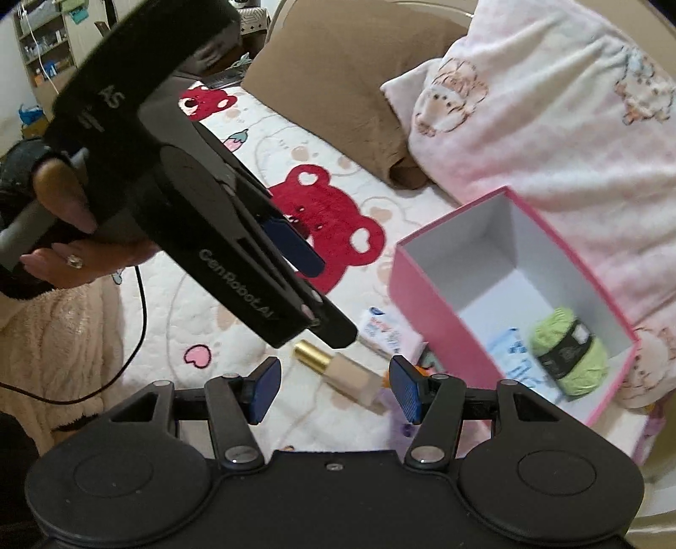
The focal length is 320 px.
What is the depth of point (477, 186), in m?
0.410
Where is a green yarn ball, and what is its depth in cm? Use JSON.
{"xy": [590, 372], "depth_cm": 27.6}
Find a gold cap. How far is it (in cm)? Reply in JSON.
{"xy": [315, 359], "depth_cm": 35.8}
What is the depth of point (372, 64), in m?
0.452
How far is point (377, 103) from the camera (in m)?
0.468
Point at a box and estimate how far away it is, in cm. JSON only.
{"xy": [489, 269], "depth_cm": 42.3}
